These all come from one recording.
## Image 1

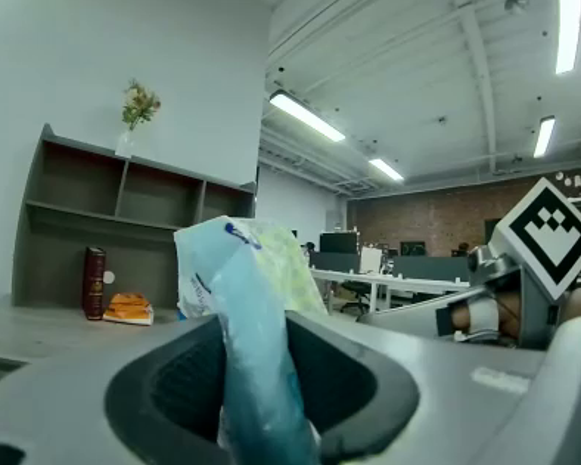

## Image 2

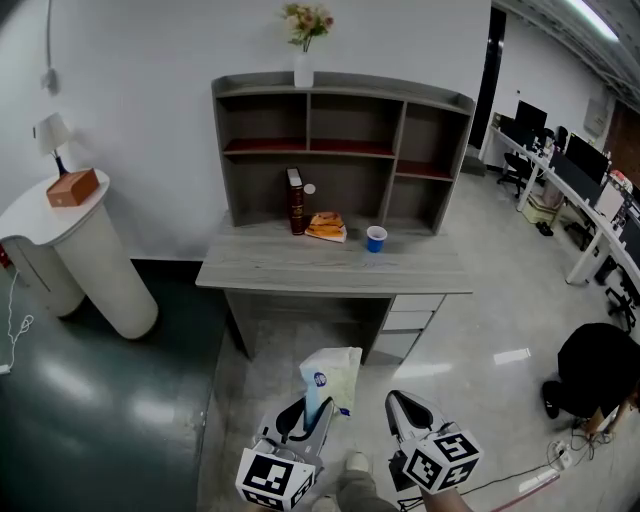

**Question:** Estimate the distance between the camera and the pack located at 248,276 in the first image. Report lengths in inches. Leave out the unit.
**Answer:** 4.2

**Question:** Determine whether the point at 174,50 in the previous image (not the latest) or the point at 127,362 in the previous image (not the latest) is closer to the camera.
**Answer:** point at 127,362 in the previous image (not the latest)

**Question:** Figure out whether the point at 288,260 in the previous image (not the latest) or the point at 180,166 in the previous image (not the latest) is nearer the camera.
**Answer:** point at 288,260 in the previous image (not the latest)

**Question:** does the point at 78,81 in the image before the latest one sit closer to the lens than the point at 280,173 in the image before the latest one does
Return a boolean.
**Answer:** True

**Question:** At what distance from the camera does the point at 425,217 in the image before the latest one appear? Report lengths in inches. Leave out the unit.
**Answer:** 193.3

